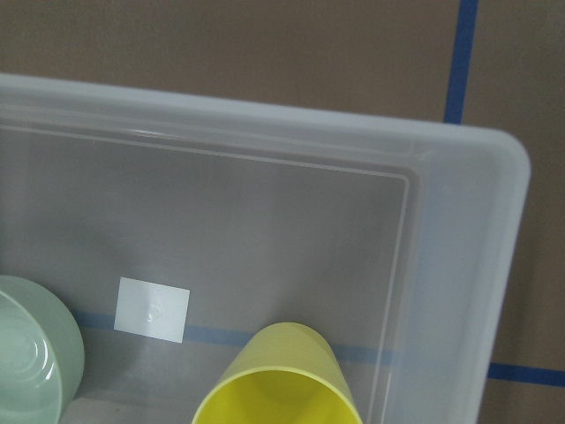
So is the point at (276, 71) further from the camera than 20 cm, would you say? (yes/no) yes
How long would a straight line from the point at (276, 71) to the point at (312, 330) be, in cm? 15.5
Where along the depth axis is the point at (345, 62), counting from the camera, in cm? 23.6
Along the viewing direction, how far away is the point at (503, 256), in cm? 14.3
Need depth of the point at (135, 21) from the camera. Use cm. 24.2
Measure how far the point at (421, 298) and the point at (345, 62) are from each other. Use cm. 14.0
